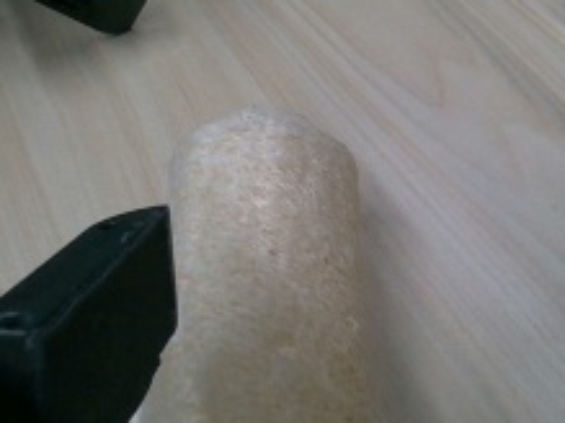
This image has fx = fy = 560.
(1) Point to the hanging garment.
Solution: I can't spot any hanging garment.
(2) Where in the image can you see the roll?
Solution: 264,308
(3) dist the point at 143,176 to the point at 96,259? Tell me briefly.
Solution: Close to 12.6cm.
